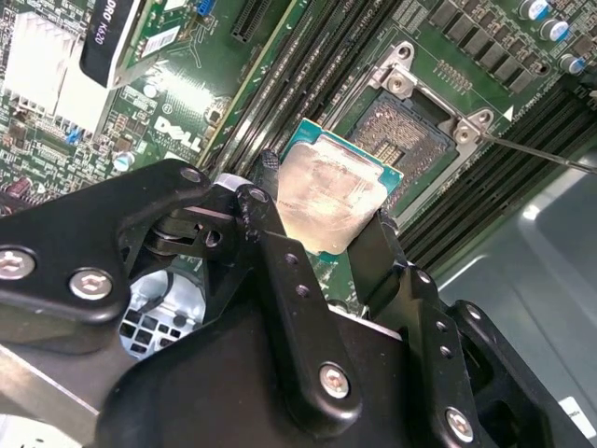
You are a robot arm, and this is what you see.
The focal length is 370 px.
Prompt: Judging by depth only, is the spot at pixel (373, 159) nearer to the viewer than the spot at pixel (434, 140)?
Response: Yep

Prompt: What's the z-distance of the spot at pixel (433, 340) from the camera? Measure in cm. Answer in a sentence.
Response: From the lens, the spot at pixel (433, 340) is about 8.6 cm away.

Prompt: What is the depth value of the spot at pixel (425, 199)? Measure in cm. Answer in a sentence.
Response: Seen from the camera, the spot at pixel (425, 199) lies at a depth of 21.7 cm.

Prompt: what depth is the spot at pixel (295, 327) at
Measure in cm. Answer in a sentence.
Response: Relative to the camera, the spot at pixel (295, 327) sits at a depth of 6.8 cm.

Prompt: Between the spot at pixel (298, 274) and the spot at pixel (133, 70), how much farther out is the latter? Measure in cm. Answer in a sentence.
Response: Relative to the camera, the spot at pixel (133, 70) is deeper than the spot at pixel (298, 274) by 4.3 cm.

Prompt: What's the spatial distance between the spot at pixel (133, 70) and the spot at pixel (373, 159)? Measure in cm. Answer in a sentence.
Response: Going straight from the spot at pixel (133, 70) to the spot at pixel (373, 159) covers 9.0 cm.

